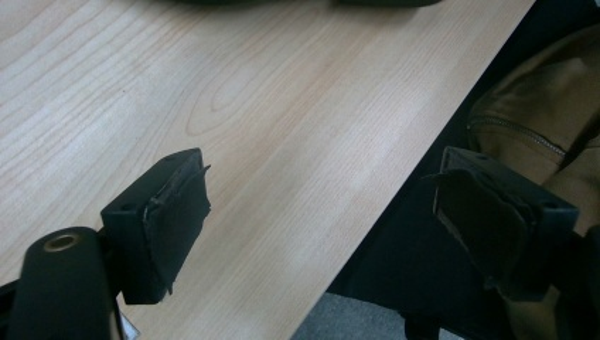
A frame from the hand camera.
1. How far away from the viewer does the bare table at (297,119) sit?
about 208 mm
